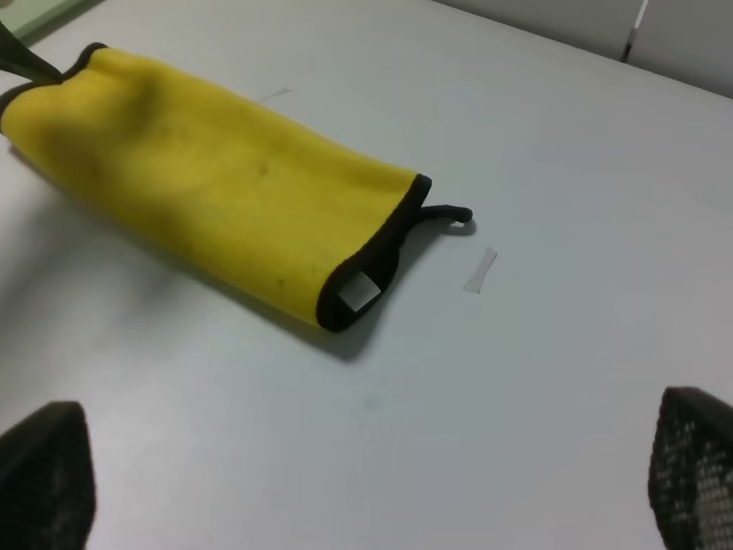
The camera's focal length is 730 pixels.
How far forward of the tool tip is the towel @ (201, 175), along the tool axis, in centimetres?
36.9 centimetres
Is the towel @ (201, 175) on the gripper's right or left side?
left
